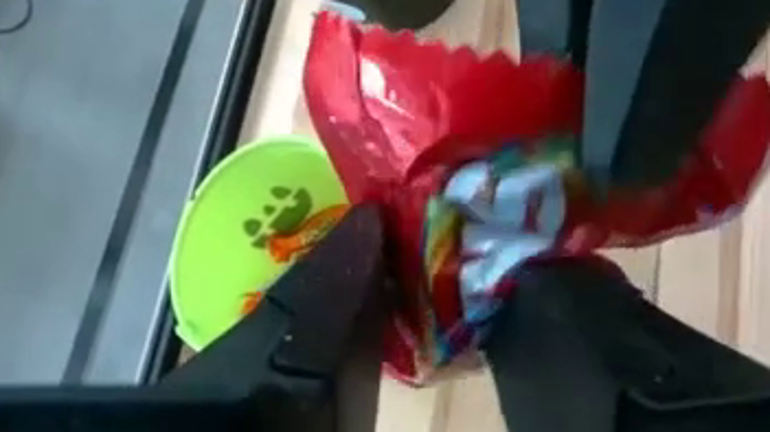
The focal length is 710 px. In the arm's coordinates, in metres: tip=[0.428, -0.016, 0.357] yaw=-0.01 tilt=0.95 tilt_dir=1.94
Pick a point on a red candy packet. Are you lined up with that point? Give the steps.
Red candy packet: at (409, 115)
Spot straight below the gripper: (433, 237)
Offset right in the picture ≈ 0.006 m (measured in the arm's xy plane; from this camera angle, the point appears left of the landing spot)
Offset up in the picture ≈ 0.009 m
Picture right, in the arm's axes = (cos(yaw), sin(yaw)) = (cos(-0.01), sin(-0.01)) = (1.000, -0.010)
Picture up, in the arm's axes = (-sin(yaw), cos(yaw)) = (0.010, 1.000)
Move = offset right × picture right + offset up × picture up = 0.006 × (1.000, -0.010) + 0.009 × (0.010, 1.000) = (0.006, 0.009) m
New position = tip + move = (0.428, -0.016) + (0.006, 0.009) = (0.434, -0.007) m
Length of the move = √(0.006² + 0.009²) = 0.011 m
Lined up (within 0.02 m)? 0.011 < 0.02, so yes
